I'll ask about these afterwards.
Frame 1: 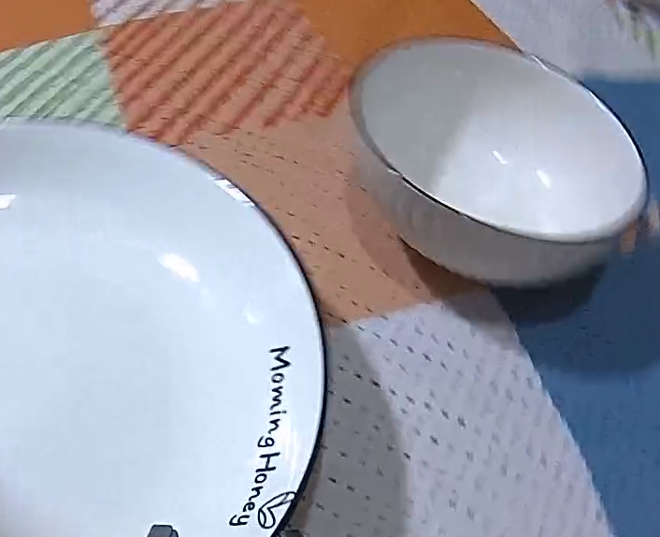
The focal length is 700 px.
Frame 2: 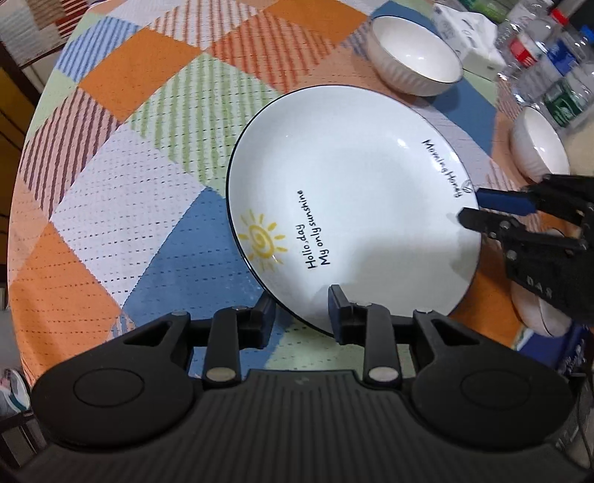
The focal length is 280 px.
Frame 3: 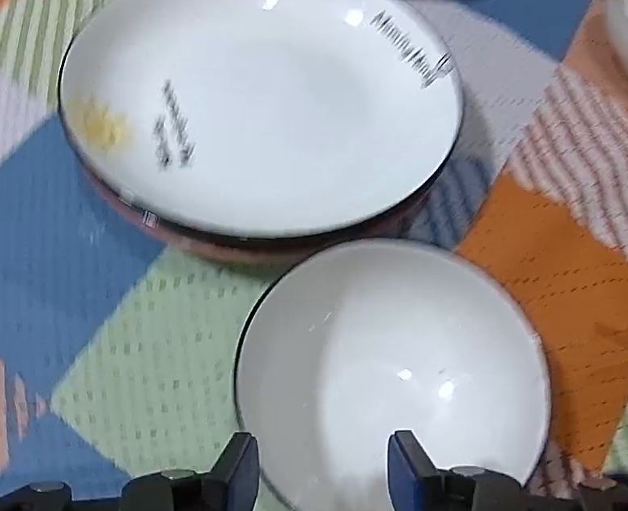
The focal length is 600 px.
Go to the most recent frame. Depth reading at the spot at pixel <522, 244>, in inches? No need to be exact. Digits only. 12
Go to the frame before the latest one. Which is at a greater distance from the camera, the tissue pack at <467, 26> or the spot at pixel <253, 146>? tissue pack at <467, 26>
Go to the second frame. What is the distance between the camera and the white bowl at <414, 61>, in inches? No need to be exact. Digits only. 11
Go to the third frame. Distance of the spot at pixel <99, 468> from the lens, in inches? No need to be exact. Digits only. 10
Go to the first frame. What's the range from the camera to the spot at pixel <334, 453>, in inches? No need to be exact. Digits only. 9
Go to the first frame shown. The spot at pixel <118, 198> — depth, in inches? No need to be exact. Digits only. 10
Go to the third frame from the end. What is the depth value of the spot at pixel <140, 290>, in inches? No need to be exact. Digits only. 9
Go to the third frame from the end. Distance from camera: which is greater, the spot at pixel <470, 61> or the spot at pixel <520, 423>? spot at pixel <470, 61>
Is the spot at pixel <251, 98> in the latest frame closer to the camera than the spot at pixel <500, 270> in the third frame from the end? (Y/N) N
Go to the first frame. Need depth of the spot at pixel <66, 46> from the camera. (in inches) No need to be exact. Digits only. 14
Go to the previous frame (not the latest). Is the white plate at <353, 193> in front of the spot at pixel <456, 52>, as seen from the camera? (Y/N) Y
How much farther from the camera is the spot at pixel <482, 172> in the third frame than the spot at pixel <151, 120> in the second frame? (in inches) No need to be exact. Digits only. 4
